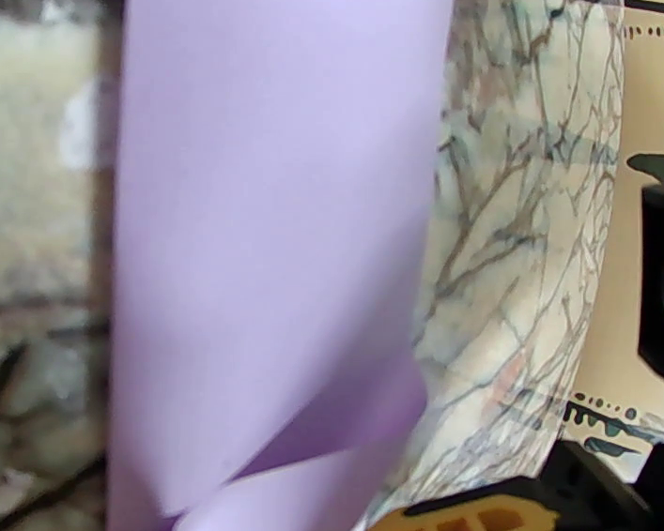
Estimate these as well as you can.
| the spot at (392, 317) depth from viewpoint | 145 mm |
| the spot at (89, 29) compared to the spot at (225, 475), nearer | the spot at (89, 29) |
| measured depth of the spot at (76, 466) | 79 mm |
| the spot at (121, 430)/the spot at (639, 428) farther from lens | the spot at (639, 428) |
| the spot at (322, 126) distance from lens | 102 mm |
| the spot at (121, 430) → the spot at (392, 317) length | 77 mm |
